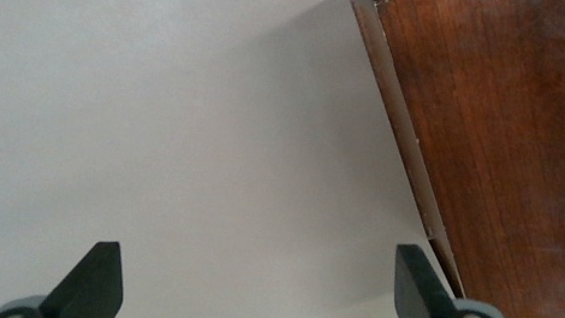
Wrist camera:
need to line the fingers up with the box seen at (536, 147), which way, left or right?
right
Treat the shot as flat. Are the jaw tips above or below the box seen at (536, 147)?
below
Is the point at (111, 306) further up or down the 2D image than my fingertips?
down
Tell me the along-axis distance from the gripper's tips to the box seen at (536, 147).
19.4 cm
